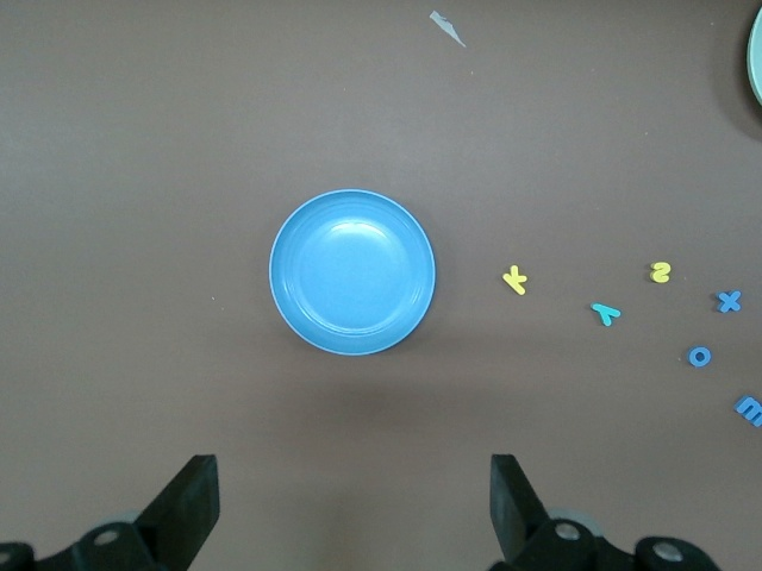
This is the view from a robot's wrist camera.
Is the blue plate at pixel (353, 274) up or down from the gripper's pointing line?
Move up.

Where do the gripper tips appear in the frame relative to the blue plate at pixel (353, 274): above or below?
In the frame, the gripper tips are below the blue plate at pixel (353, 274).

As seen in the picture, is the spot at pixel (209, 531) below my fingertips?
Yes.

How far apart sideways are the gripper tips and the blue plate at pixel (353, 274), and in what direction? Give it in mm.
29 millimeters to the left.

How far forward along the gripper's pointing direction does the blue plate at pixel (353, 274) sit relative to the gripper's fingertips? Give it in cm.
41 centimeters more.

